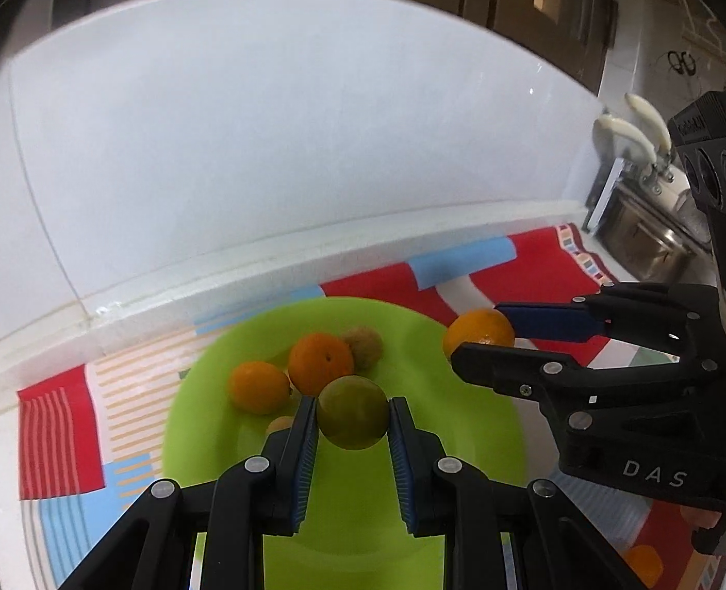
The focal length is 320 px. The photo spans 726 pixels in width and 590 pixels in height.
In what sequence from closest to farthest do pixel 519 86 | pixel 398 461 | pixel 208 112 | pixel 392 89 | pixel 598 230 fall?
pixel 398 461 → pixel 208 112 → pixel 392 89 → pixel 519 86 → pixel 598 230

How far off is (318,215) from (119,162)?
150mm

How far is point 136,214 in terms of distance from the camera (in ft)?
0.518

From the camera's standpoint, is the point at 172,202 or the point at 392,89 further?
the point at 392,89

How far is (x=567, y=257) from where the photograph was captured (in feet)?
1.255

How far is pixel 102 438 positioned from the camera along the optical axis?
0.145 m

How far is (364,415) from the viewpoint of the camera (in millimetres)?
98

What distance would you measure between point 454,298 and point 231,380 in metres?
0.206

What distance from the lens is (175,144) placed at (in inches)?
5.79

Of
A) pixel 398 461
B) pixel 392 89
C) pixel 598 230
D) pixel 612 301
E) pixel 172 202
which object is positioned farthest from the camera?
pixel 598 230

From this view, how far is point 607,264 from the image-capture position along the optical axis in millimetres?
408

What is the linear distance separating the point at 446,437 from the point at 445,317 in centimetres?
11.4

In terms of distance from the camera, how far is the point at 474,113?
0.239 metres

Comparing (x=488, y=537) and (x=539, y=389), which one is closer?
(x=488, y=537)

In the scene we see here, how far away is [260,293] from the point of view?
0.764 ft

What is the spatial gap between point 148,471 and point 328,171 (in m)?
0.236

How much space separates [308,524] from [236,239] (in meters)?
0.190

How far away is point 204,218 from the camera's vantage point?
7.43 inches

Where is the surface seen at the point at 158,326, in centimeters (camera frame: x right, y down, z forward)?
(-15.0, 2.0, 19.6)

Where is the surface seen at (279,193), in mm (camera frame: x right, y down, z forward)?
(-57, -72, 207)

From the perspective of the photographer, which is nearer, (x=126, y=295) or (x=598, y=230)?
(x=126, y=295)

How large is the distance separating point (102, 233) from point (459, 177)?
0.985 ft

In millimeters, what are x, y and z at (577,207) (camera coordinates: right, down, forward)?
(375, -162, 449)
